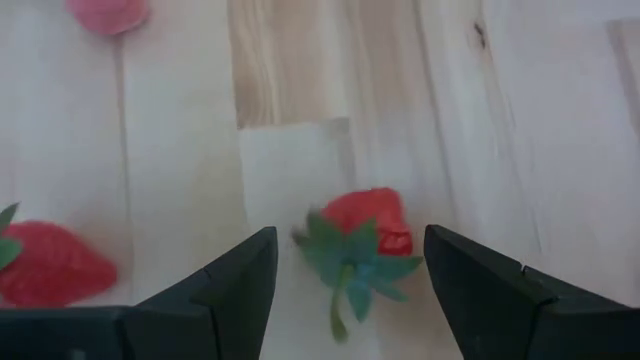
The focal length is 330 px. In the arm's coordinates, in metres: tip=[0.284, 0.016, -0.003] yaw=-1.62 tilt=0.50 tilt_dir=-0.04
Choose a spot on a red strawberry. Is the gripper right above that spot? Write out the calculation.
Red strawberry: at (362, 232)
Spot straight below the gripper: (352, 237)
Offset right in the image ≈ 0.004 m
Offset up in the image ≈ 0.001 m
Image right, in the arm's axes = (cos(yaw), sin(yaw)) = (cos(-1.62), sin(-1.62)) = (-0.049, -0.999)
Image up, in the arm's axes = (-sin(yaw), cos(yaw)) = (0.999, -0.049)
Move = offset right × image right + offset up × image up = 0.004 × (-0.049, -0.999) + 0.001 × (0.999, -0.049) = (0.001, -0.004) m
New position = tip + move = (0.284, 0.016) + (0.001, -0.004) = (0.285, 0.012) m
Distance to move = √(0.001² + (-0.004)²) = 0.004 m
Lined up (within 0.02 m)? 0.004 < 0.02, so yes
